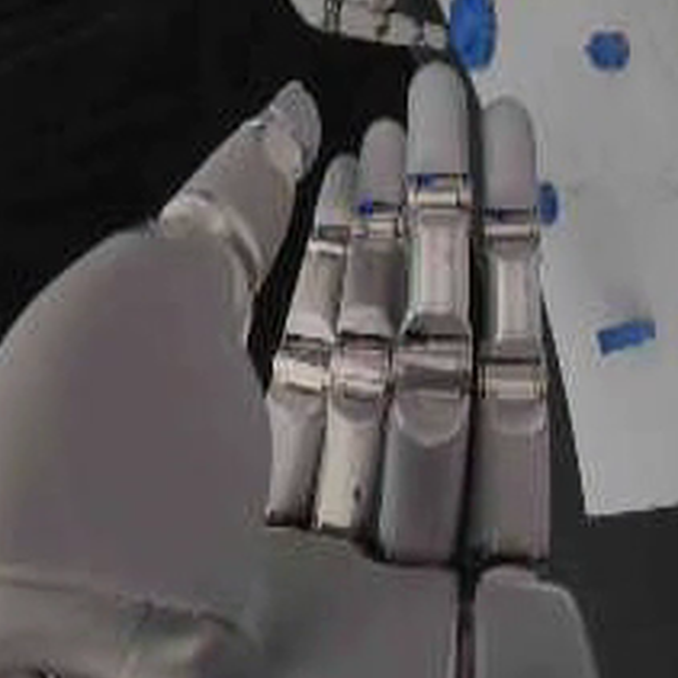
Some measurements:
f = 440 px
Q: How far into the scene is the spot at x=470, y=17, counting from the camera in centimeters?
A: 27.9
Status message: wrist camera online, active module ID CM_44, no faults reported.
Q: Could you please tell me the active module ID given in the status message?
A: CM_44
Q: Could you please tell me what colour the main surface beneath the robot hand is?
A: Black or very dark
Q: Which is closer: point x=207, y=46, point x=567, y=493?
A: point x=567, y=493
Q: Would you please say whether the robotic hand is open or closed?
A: Open, with fingers extended
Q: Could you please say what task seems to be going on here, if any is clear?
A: No clear task; the hand isn't holding anything
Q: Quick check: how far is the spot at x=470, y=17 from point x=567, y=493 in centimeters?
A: 26.7
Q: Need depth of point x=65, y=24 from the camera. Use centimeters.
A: 85.5
